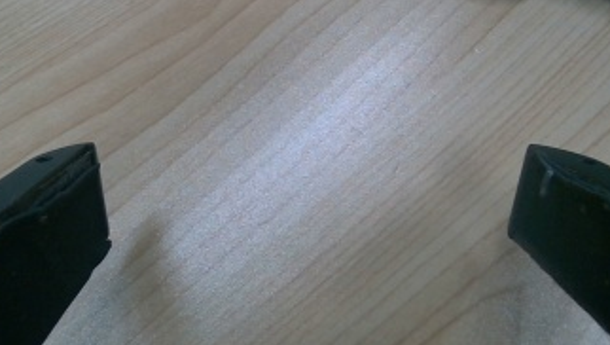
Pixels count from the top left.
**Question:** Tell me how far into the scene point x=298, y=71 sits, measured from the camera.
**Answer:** The depth is 5.1 inches.

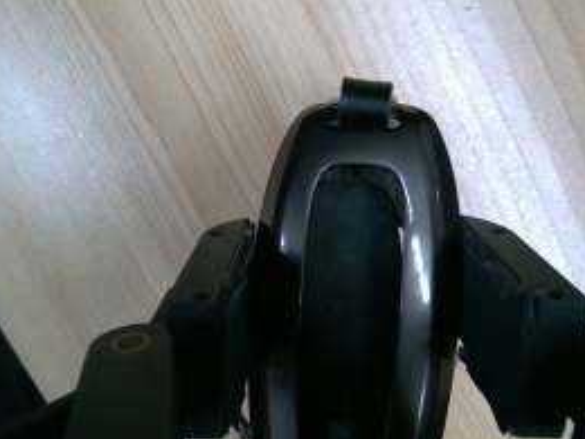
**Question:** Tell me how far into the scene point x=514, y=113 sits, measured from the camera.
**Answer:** The depth is 6.6 inches.

